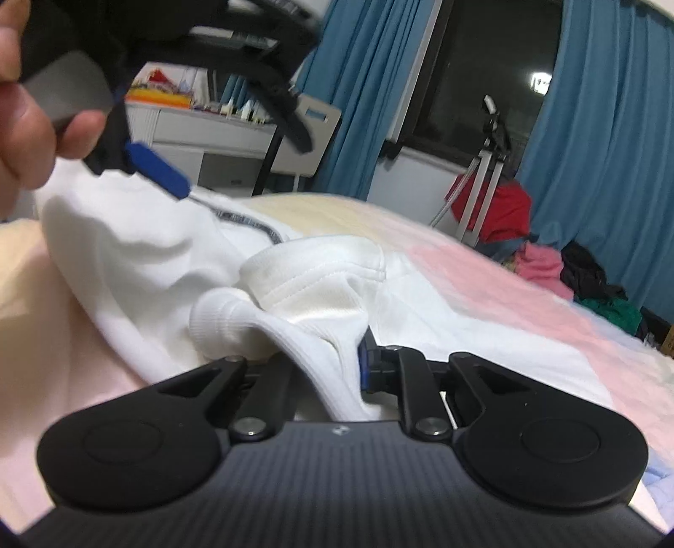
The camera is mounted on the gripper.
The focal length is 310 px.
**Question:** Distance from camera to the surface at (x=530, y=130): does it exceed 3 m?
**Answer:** no

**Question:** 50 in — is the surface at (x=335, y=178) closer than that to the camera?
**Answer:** no

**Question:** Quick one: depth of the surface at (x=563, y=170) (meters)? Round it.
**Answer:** Looks like 1.24 m.

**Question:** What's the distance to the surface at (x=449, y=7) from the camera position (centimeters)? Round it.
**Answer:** Looks like 153 cm.

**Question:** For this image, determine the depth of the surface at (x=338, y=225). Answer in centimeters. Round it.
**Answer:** 48 cm, roughly.

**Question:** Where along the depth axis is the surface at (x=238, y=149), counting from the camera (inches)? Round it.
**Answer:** Depth: 53 in.

